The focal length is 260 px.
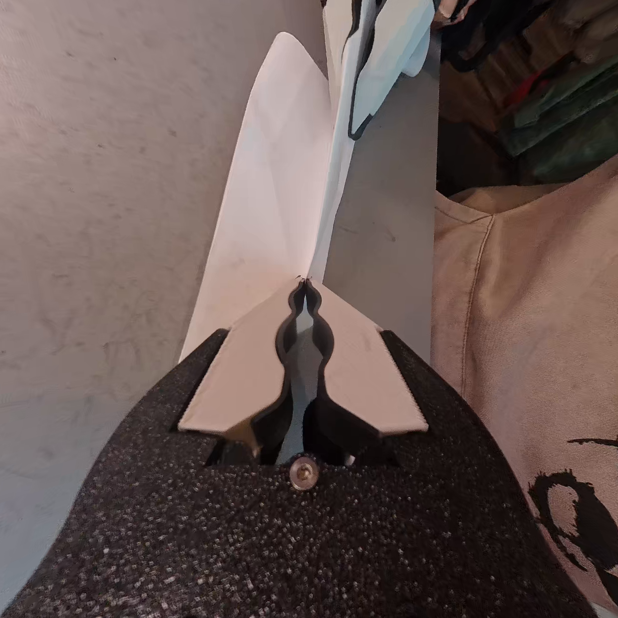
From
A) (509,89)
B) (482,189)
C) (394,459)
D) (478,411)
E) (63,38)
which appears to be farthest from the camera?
(509,89)

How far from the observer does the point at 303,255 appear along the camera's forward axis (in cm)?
16.0

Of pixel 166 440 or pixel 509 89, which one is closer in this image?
pixel 166 440

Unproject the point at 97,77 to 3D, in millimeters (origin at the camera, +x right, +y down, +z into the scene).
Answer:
(-95, -104, 116)

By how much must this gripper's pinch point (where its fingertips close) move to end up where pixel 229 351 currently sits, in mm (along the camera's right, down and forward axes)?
(-27, 29, -65)

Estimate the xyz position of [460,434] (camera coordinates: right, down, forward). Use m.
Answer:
(0.037, 0.031, 0.063)

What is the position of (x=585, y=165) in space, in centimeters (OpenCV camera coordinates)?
(116.0, -60.3, 108.9)

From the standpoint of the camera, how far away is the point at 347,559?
41 mm

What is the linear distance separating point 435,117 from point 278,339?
0.920 ft

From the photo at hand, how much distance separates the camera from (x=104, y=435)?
10.4 cm

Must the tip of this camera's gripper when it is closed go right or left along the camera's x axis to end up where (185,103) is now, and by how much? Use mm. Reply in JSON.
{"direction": "left", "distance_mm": 64}

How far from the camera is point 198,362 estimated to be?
0.271ft

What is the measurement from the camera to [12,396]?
3.66 inches

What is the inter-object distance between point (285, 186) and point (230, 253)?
0.057 meters

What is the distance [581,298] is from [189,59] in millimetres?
299

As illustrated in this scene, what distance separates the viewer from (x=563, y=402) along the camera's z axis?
0.611 feet

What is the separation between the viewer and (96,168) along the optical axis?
11.2 cm

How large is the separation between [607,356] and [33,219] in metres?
0.328

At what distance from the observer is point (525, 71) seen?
2168 mm

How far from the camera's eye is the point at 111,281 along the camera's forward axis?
11.1 cm

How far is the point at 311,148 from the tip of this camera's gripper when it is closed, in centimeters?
9.4

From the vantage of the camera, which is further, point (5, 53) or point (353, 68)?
point (353, 68)

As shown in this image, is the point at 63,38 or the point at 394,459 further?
the point at 63,38

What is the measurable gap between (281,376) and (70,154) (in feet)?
0.423

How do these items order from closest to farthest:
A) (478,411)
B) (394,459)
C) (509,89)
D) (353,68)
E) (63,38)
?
(394,459) < (63,38) < (353,68) < (478,411) < (509,89)

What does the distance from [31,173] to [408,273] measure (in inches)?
8.48

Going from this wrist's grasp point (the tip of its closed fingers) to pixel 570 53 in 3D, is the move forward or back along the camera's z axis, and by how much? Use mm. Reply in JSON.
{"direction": "forward", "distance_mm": 1003}
